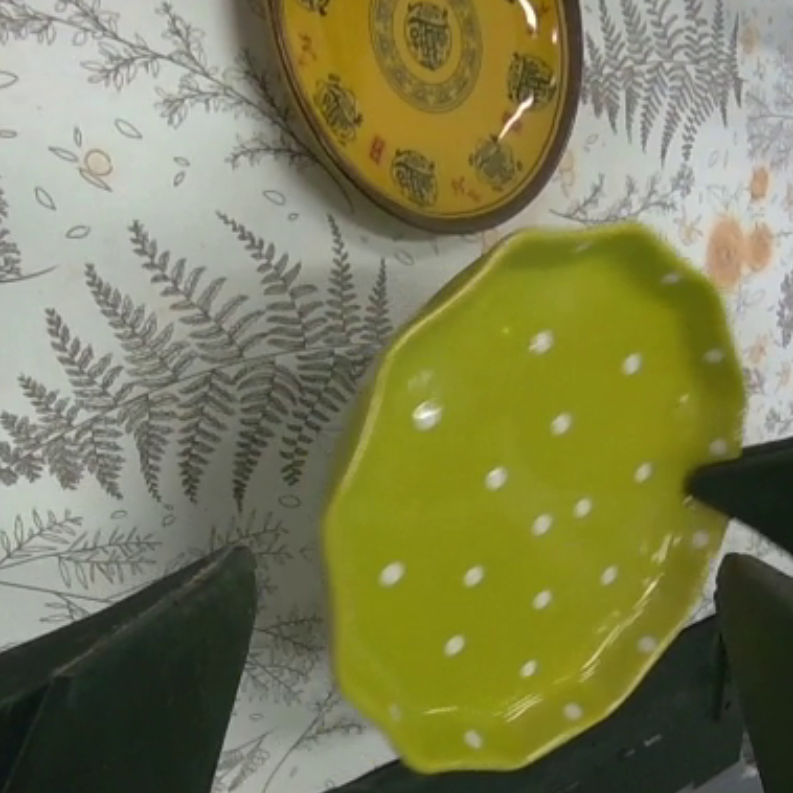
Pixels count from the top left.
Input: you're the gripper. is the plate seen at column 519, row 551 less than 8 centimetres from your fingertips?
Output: Nope.
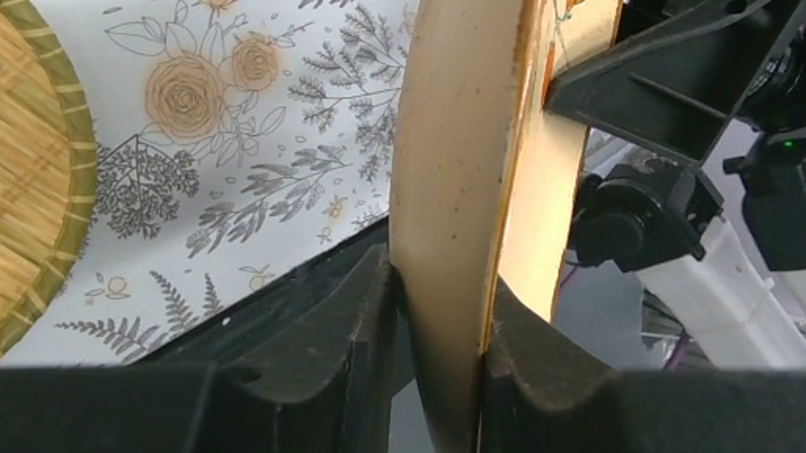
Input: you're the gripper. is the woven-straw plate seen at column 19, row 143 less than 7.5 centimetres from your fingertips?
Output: Nope.
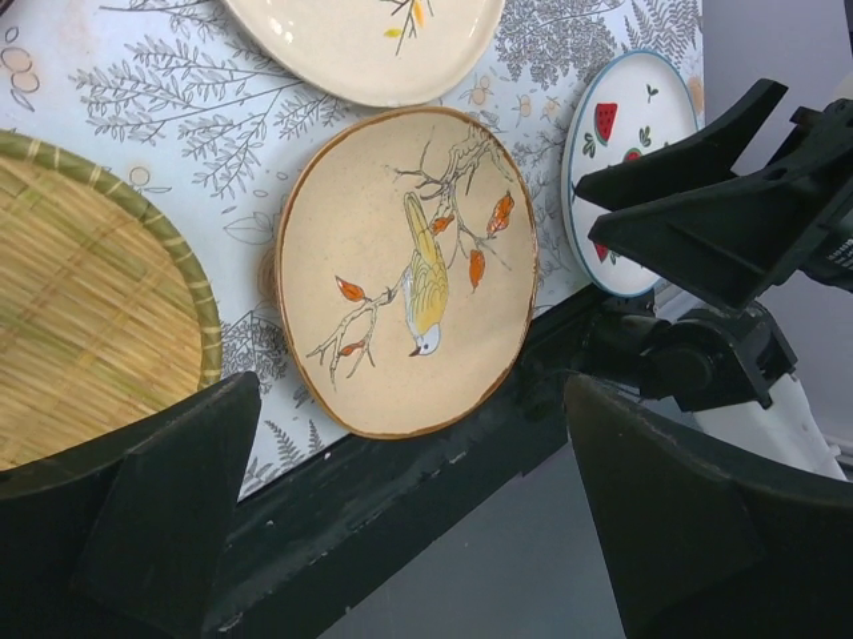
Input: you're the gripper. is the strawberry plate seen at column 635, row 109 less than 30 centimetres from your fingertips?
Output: Nope.
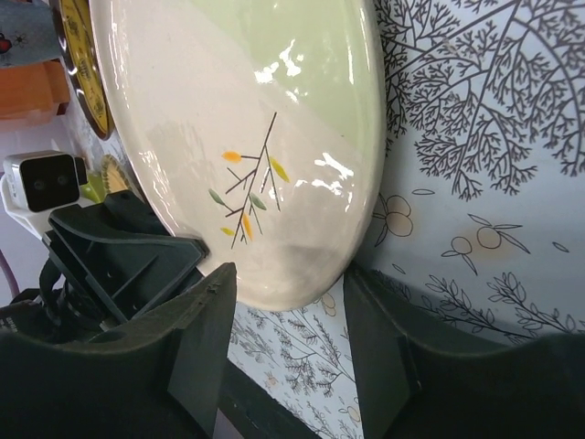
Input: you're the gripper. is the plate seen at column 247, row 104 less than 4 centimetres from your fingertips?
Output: Nope.
